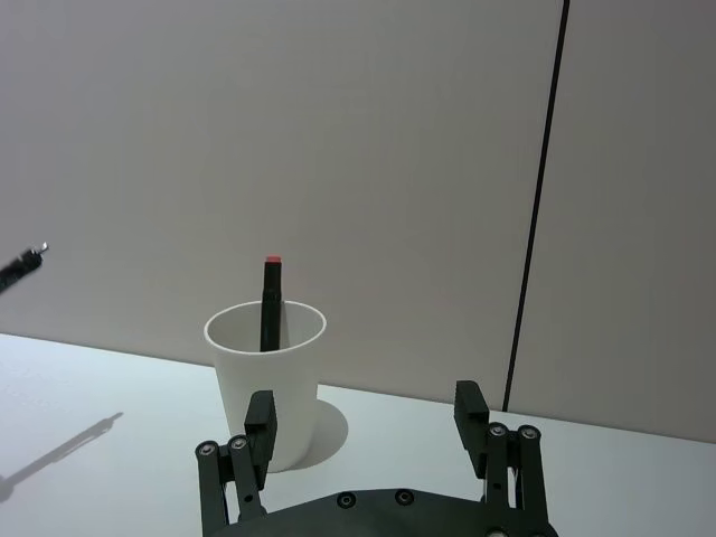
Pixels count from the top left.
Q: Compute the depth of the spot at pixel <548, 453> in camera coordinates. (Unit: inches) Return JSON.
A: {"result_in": 13.9}
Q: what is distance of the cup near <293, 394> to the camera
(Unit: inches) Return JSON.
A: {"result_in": 12.1}
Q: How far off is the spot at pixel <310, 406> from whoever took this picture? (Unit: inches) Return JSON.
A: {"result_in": 13.0}
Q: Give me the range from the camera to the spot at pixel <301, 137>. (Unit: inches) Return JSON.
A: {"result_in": 14.5}
